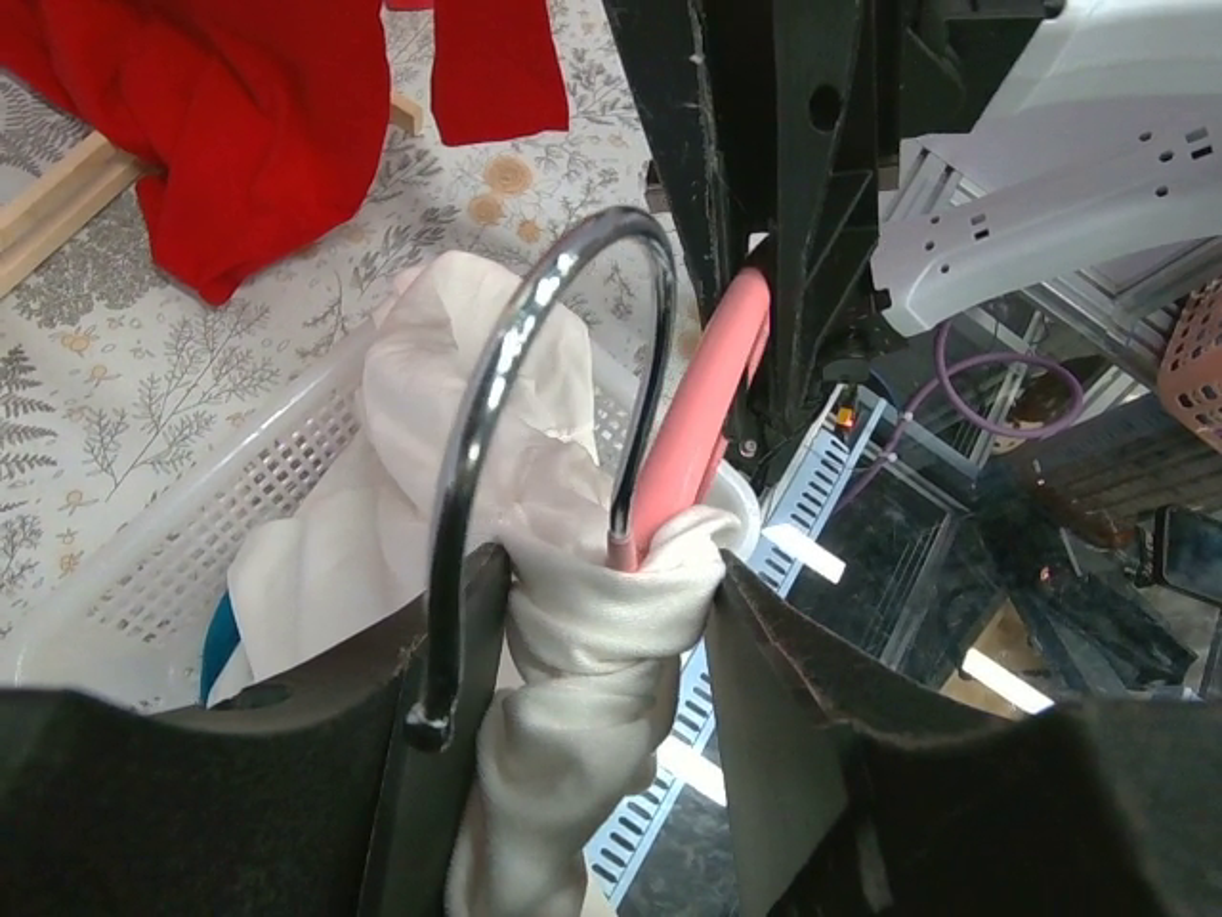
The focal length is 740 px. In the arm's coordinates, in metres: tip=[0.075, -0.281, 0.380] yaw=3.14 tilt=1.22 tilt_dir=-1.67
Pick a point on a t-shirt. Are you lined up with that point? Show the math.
T-shirt: at (573, 767)
Going straight down, the gripper lands at: (596, 561)
Gap right in the image: about -0.009 m
Gap up in the image: about -0.037 m
Image right, in the arm's axes = (cos(yaw), sin(yaw)) = (cos(3.14), sin(3.14)) = (-1.000, 0.002)
Image up, in the arm's axes = (-sin(yaw), cos(yaw)) = (-0.002, -1.000)
Move = gap right * image right + gap up * image up = -0.009 * (-1.000, 0.002) + (-0.037) * (-0.002, -1.000) = (0.009, 0.037) m
Goal = tip + move = (0.075, -0.281) + (0.009, 0.037) = (0.084, -0.244) m
Distance to move = sqrt(0.009^2 + 0.037^2) = 0.038 m
Lined up (within 0.02 m)? 0.038 >= 0.02, so no
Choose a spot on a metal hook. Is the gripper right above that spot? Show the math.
Metal hook: at (501, 358)
Going straight down, the gripper lands at: (596, 561)
Gap right in the image: about -0.028 m
Gap up in the image: about 0.007 m
Image right, in the arm's axes = (cos(yaw), sin(yaw)) = (cos(3.14), sin(3.14)) = (-1.000, 0.002)
Image up, in the arm's axes = (-sin(yaw), cos(yaw)) = (-0.002, -1.000)
Move = gap right * image right + gap up * image up = -0.028 * (-1.000, 0.002) + 0.007 * (-0.002, -1.000) = (0.028, -0.007) m
Goal = tip + move = (0.075, -0.281) + (0.028, -0.007) = (0.103, -0.288) m
Distance to move = sqrt(0.028^2 + (-0.007)^2) = 0.029 m
Lined up (within 0.02 m)? 0.029 >= 0.02, so no
